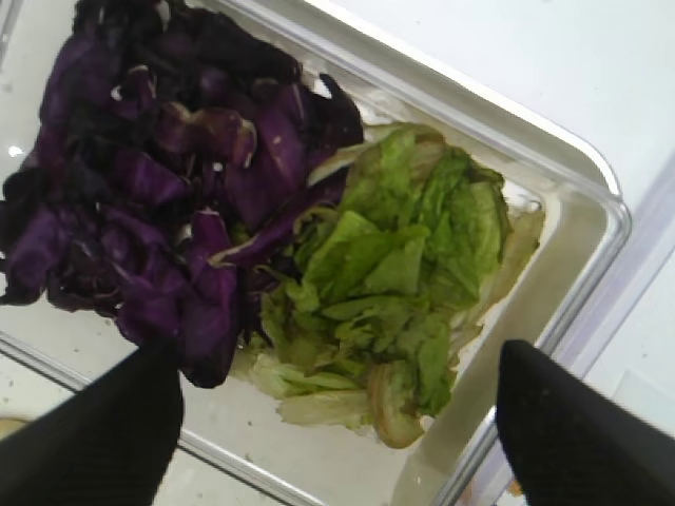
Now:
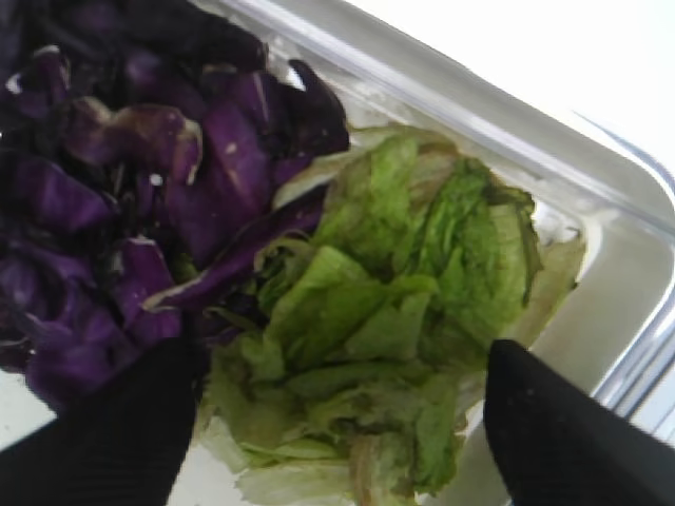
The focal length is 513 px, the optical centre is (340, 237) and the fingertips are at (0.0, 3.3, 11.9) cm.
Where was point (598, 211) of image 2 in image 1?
[555, 187]
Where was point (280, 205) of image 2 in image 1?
[312, 183]
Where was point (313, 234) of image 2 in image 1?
[338, 204]
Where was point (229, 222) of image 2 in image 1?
[274, 198]
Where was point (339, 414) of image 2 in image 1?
[359, 340]
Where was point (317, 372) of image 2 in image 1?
[344, 304]
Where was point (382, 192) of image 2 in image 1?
[389, 170]
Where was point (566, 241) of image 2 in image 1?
[531, 212]
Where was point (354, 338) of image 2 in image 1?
[371, 275]
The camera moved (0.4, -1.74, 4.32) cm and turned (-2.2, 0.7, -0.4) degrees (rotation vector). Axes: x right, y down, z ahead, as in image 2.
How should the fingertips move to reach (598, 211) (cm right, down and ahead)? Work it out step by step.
In image 1: (555, 187)
Lens distortion: small
Corrected for the turn = (555, 187) rotated by (2.2, -0.7, 0.4) degrees = (549, 169)
Parallax in x = 549 − 598 = -49 px
Pixels from centre = 549 − 340 = 209 px
Depth = (focal length × move right − pixels from centre × move ahead) ÷ parallax = (513 × 0.4 − 209 × 4.32) ÷ (-49) = (205.2 − 902.88) ÷ (-49) = -697.68 ÷ (-49) = 14.2 cm
Right of the camera = (x − centre x) × depth ÷ focal length = (598 − 340) × 14.2 ÷ 513 = 7.1 cm
Down from the camera = (y − centre y) × depth ÷ focal length = (211 − 237) × 14.2 ÷ 513 = -0.7 cm
Offset = (right, down, depth) − fingertips = (7.1, -0.7, 14.2) − (0.0, 3.3, 11.9) = (7.1, -4.0, 2.3) cm
Between the fingers? no
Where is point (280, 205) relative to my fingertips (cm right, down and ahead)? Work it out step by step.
In image 1: (312, 183)
Lens distortion: small
Corrected for the turn = (312, 183) rotated by (2.2, -0.7, 0.4) degrees = (306, 163)
Parallax in y = 163 − 205 = -42 px
Pixels from centre = 163 − 237 = -74 px
Depth = (focal length × move down − pixels from centre × move ahead) ÷ parallax = (513 × (-1.74) − (-74) × 4.32) ÷ (-42) = (-892.62 − (-319.68)) ÷ (-42) = -572.94 ÷ (-42) = 13.6 cm
Right of the camera = (x − centre x) × depth ÷ focal length = (280 − 340) × 13.6 ÷ 513 = -1.6 cm
Down from the camera = (y − centre y) × depth ÷ focal length = (205 − 237) × 13.6 ÷ 513 = -0.8 cm
Offset = (right, down, depth) − fingertips = (-1.6, -0.8, 13.6) − (0.0, 3.3, 11.9) = (-1.6, -4.1, 1.7) cm
Between the fingers? no
